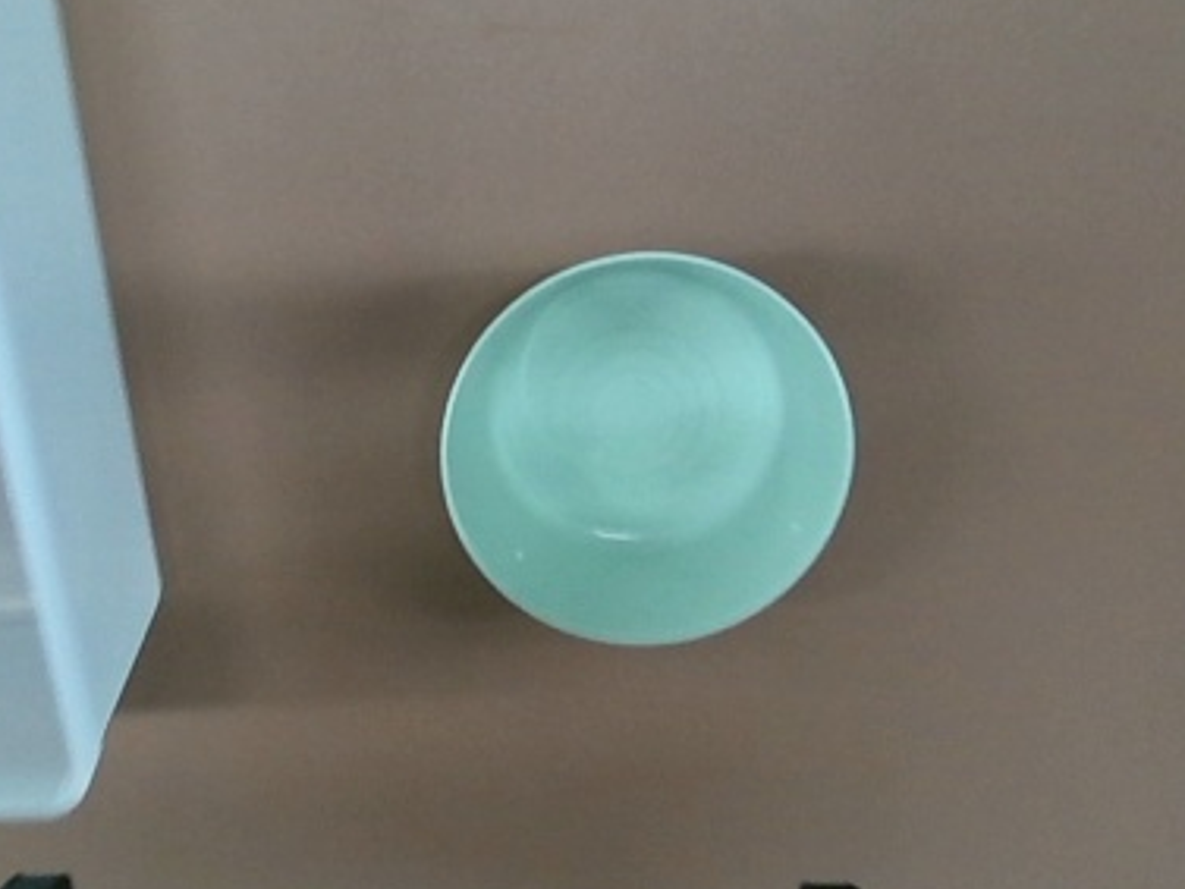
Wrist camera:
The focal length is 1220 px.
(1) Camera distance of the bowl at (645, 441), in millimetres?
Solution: approximately 406mm
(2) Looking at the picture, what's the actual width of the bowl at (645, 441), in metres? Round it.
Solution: approximately 0.13m
